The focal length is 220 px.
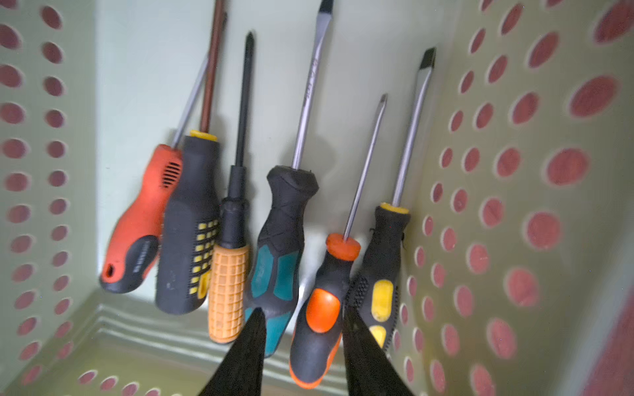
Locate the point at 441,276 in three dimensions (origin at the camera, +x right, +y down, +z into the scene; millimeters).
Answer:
(54, 30, 89)

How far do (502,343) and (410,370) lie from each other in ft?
0.175

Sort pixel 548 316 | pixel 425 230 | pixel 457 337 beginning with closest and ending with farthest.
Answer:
pixel 548 316 → pixel 457 337 → pixel 425 230

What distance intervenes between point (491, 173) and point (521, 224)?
1.9 centimetres

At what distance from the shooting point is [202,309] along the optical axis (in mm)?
147

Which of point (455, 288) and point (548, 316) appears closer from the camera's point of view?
point (548, 316)

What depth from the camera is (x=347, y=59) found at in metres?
0.115

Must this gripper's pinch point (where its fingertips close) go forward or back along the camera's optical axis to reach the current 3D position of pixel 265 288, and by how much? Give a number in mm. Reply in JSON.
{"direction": "forward", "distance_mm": 18}

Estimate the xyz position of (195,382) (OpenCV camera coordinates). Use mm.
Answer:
(-77, 119, 151)

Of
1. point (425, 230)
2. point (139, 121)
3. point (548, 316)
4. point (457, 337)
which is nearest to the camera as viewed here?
point (548, 316)

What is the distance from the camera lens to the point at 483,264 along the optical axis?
7.1 centimetres

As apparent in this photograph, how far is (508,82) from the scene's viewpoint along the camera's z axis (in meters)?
0.072

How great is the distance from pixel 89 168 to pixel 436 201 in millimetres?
196

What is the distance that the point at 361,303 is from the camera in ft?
0.380

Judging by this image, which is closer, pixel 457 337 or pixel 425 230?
pixel 457 337

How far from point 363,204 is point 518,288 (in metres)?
0.075

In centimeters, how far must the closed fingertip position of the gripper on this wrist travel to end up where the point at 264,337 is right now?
2.0

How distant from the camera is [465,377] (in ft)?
0.233

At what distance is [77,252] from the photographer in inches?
5.42

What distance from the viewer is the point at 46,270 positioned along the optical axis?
0.406 feet

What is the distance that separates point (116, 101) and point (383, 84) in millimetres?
151

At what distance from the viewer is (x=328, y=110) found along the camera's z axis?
120mm

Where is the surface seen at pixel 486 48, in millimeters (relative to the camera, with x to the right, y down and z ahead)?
(68, -53, 85)

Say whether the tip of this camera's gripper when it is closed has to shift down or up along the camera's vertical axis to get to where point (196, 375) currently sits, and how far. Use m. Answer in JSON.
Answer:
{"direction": "down", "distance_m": 0.066}

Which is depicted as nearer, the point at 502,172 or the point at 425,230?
the point at 502,172

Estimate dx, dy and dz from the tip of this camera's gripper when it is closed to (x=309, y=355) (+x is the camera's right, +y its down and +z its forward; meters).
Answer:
(0.000, 0.028, 0.023)
